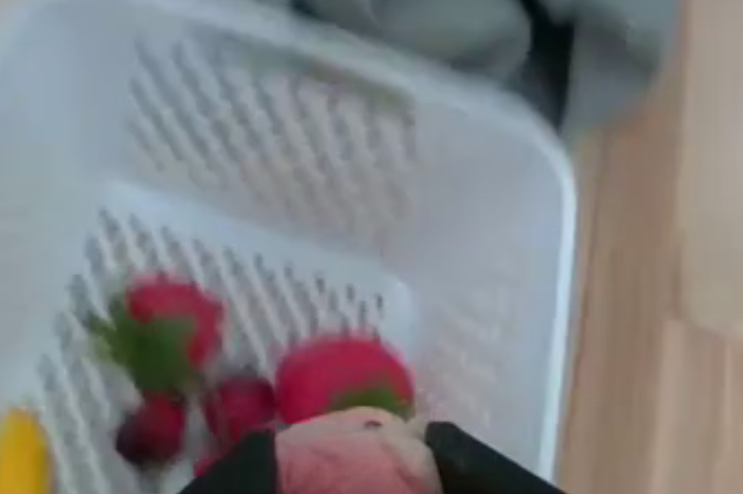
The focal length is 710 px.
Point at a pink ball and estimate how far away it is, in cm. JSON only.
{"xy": [359, 481], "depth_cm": 9.0}
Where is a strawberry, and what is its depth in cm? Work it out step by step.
Location: (341, 372)
Edges: (275, 381), (409, 373)
Apparent size = √((409 − 275)² + (381 − 373)²) = 134 px
Real size ≈ 4.2 cm
Depth = focal length × real size / apparent size = 710 × 4.2 / 134 = 22.3 cm
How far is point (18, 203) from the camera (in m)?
0.195
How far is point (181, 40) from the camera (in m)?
0.195
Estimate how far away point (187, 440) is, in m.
0.216
